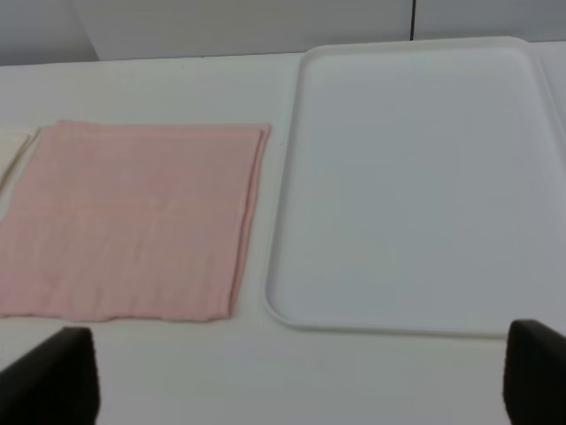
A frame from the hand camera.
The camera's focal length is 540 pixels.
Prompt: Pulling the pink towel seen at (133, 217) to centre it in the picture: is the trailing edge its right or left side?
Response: left

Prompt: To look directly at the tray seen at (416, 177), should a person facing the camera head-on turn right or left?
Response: left

